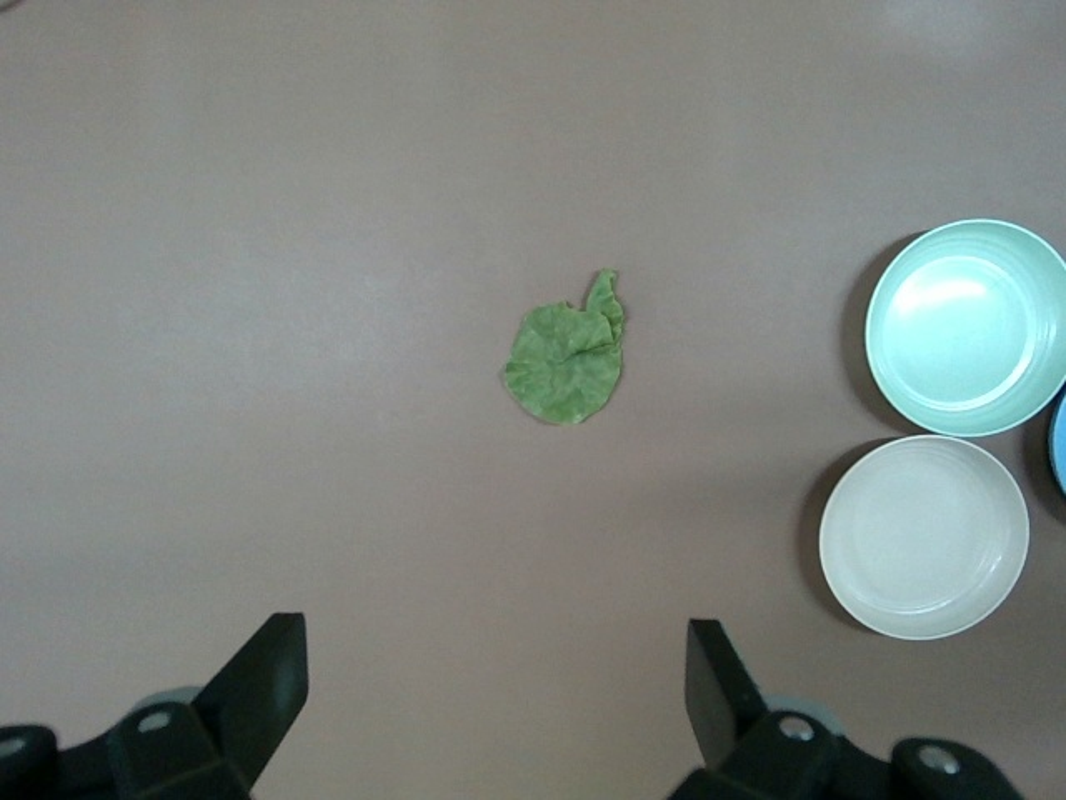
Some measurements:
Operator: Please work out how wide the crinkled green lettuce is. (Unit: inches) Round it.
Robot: 4 inches wide.
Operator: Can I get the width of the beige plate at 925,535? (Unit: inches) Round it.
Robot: I'd estimate 8 inches.
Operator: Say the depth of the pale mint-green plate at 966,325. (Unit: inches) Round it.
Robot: Maybe 24 inches.
